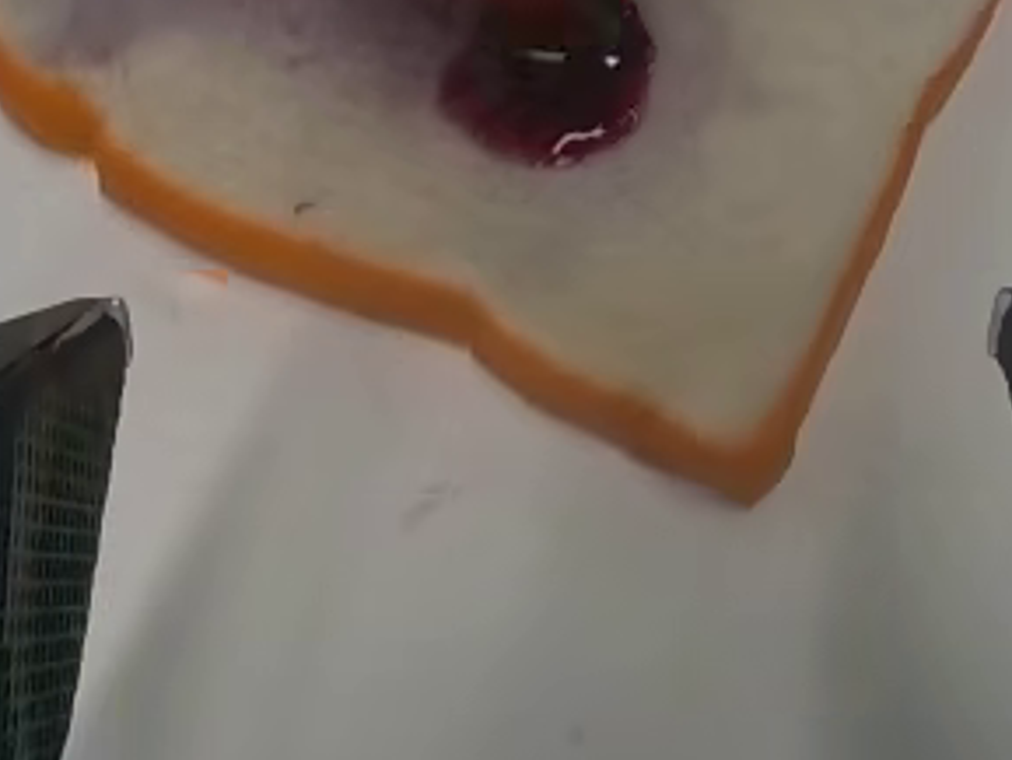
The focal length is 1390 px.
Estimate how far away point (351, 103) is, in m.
0.174
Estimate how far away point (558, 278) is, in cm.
15.5
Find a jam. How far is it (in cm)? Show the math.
Position in the image: (548, 75)
Opposite edges: (443, 106), (651, 58)
Apparent size = sqrt((651 - 443)^2 + (106 - 58)^2) = 213 px
True size ≈ 2.7 cm
Distance from the camera = focal length * true size / apparent size = 1390 * 2.7 / 213 = 17.6 cm
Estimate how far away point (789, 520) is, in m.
0.147
